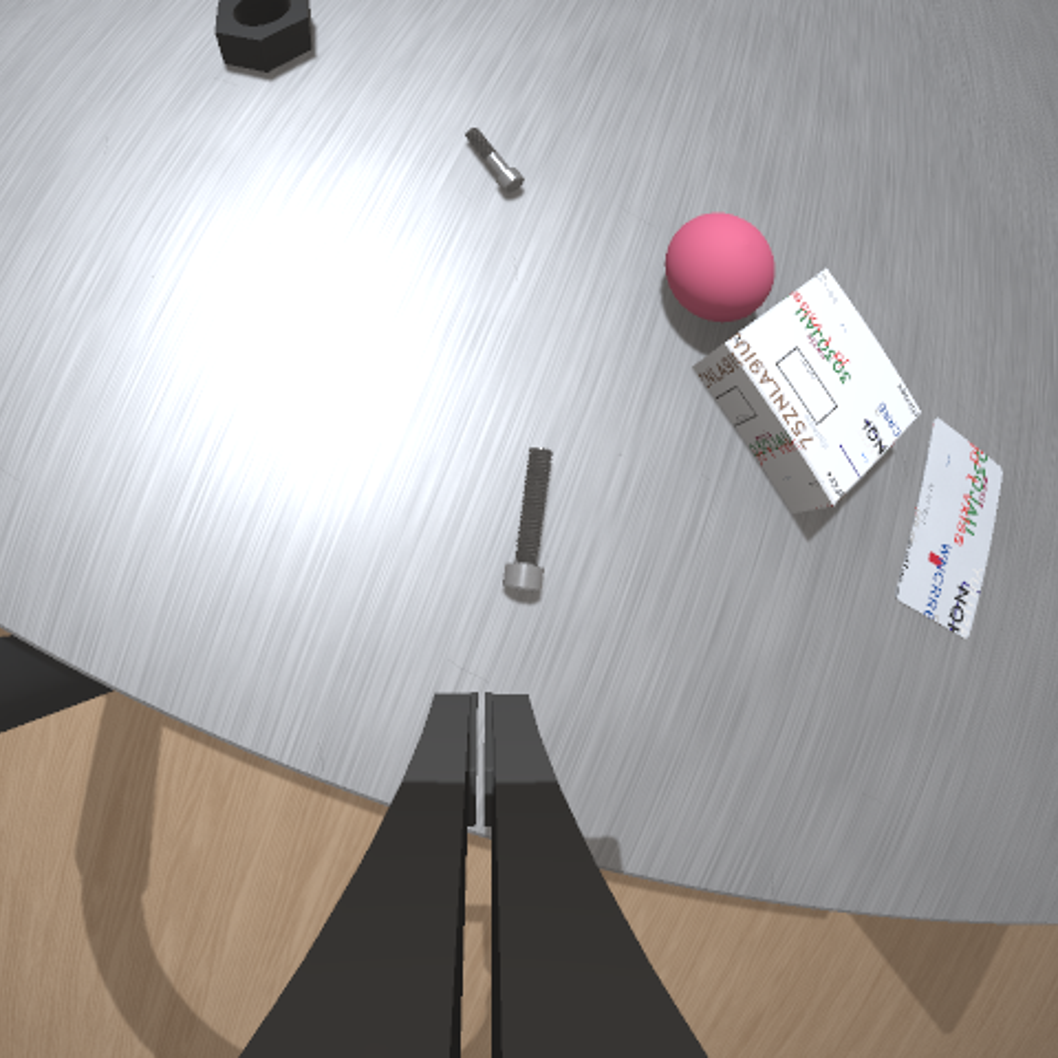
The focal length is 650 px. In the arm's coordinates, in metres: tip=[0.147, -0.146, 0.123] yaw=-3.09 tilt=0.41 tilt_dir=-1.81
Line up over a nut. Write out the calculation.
Nut: pixel (265, 40)
Where the gripper would land: (436, 639)
Error right in the image ≈ -0.075 m
Error up in the image ≈ 0.225 m
Image right, in the arm's axes = (cos(yaw), sin(yaw)) = (cos(-3.09), sin(-3.09)) = (-0.999, -0.052)
Image up, in the arm's axes = (-sin(yaw), cos(yaw)) = (0.052, -0.999)
Move = error right · image right + error up · image up = -0.075 · (-0.999, -0.052) + 0.225 · (0.052, -0.999) = (0.087, -0.221) m
Target = tip + move = (0.147, -0.146) + (0.087, -0.221) = (0.234, -0.367) m
Length of the move = √(0.087² + (-0.221)²) = 0.238 m
Already lined up (within 0.02 m)? 0.238 ≥ 0.02, so no
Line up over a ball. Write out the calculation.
Ball: pixel (719, 267)
Where the gripper would land: (436, 639)
Error right in the image ≈ 0.087 m
Error up in the image ≈ 0.120 m
Image right, in the arm's axes = (cos(yaw), sin(yaw)) = (cos(-3.09), sin(-3.09)) = (-0.999, -0.052)
Image up, in the arm's axes = (-sin(yaw), cos(yaw)) = (0.052, -0.999)
Move = error right · image right + error up · image up = 0.087 · (-0.999, -0.052) + 0.120 · (0.052, -0.999) = (-0.081, -0.124) m
Target = tip + move = (0.147, -0.146) + (-0.081, -0.124) = (0.066, -0.270) m
Length of the move = √((-0.081)² + (-0.124)²) = 0.148 m
Already lined up (within 0.02 m)? 0.148 ≥ 0.02, so no
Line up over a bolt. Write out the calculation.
Bolt: pixel (530, 525)
Where the gripper would land: (436, 639)
Error right in the image ≈ 0.028 m
Error up in the image ≈ 0.037 m
Image right, in the arm's axes = (cos(yaw), sin(yaw)) = (cos(-3.09), sin(-3.09)) = (-0.999, -0.052)
Image up, in the arm's axes = (-sin(yaw), cos(yaw)) = (0.052, -0.999)
Move = error right · image right + error up · image up = 0.028 · (-0.999, -0.052) + 0.037 · (0.052, -0.999) = (-0.026, -0.038) m
Target = tip + move = (0.147, -0.146) + (-0.026, -0.038) = (0.121, -0.184) m
Length of the move = √((-0.026)² + (-0.038)²) = 0.046 m
Already lined up (within 0.02 m)? 0.046 ≥ 0.02, so no
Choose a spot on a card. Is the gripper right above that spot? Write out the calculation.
Card: pixel (951, 532)
Where the gripper would land: (436, 639)
Error right in the image ≈ 0.221 m
Error up in the image ≈ 0.039 m
Image right, in the arm's axes = (cos(yaw), sin(yaw)) = (cos(-3.09), sin(-3.09)) = (-0.999, -0.052)
Image up, in the arm's axes = (-sin(yaw), cos(yaw)) = (0.052, -0.999)
Move = error right · image right + error up · image up = 0.221 · (-0.999, -0.052) + 0.039 · (0.052, -0.999) = (-0.219, -0.050) m
Target = tip + move = (0.147, -0.146) + (-0.219, -0.050) = (-0.072, -0.196) m
Length of the move = √((-0.219)² + (-0.050)²) = 0.225 m
Lined up (within 0.02 m)? 0.225 ≥ 0.02, so no
